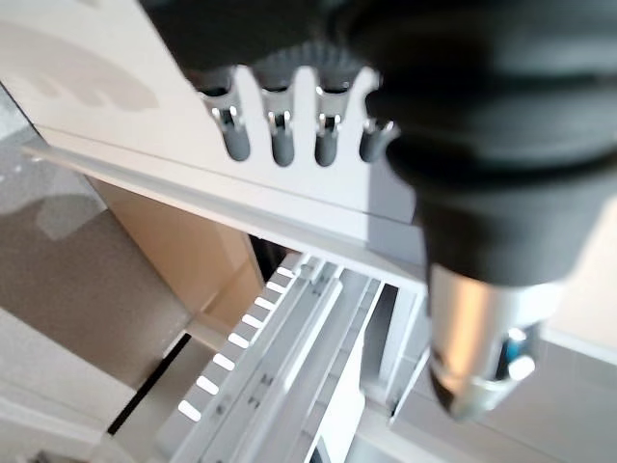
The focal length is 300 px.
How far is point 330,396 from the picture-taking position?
1.121 ft

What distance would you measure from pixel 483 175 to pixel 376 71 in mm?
31

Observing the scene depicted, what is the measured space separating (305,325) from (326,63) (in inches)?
14.41

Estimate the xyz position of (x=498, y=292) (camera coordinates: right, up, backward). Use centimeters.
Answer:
(4.1, -1.0, -6.7)

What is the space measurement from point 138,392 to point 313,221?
42.18 inches

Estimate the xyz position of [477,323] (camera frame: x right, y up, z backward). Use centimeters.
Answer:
(4.1, -1.9, -7.6)

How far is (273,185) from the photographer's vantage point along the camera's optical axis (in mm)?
369

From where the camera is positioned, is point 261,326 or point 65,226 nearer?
point 261,326

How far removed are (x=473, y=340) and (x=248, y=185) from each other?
0.354m

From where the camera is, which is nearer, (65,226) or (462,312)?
(462,312)

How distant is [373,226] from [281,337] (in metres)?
0.198

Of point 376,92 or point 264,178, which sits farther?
point 264,178

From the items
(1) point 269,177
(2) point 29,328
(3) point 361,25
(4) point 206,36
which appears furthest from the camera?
(2) point 29,328

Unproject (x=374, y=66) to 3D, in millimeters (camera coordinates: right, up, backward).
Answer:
(12, 37, -62)

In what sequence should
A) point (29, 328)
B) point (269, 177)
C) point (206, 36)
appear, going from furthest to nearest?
point (29, 328) → point (269, 177) → point (206, 36)

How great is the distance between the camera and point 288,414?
33.7cm

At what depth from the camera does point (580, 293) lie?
25.7cm

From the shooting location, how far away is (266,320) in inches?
17.06

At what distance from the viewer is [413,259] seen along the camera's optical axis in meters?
0.337

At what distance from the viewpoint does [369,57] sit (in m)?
0.060

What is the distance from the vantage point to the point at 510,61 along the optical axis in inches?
1.72

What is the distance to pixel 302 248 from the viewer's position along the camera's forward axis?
15.40 inches
